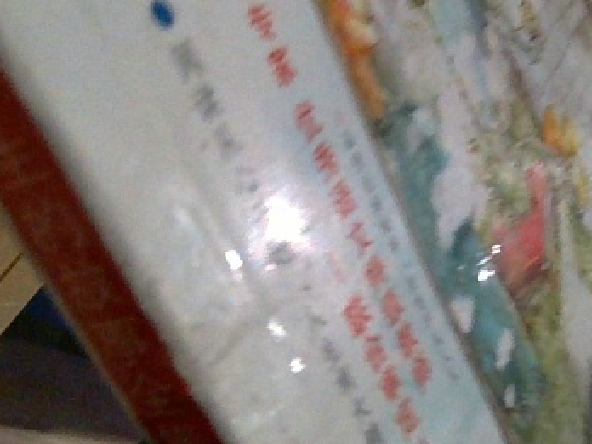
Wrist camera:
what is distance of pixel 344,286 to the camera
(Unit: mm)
69 millimeters.
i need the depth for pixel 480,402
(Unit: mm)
82 millimeters.
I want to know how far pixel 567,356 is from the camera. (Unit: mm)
100 millimeters.
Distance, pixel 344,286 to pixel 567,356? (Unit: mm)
50 millimeters.
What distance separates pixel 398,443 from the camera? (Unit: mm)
69 millimeters.
